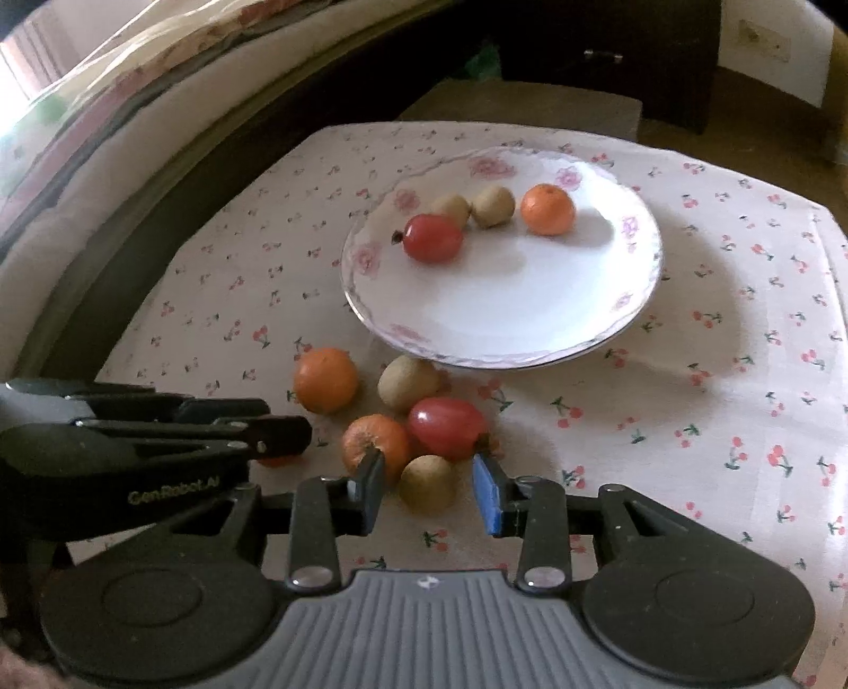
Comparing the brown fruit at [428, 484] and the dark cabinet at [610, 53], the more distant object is the dark cabinet.
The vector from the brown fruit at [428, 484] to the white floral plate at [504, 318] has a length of 10.1 cm.
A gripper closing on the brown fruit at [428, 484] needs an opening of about 2.6 cm.
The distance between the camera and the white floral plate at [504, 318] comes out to 21.2 cm.
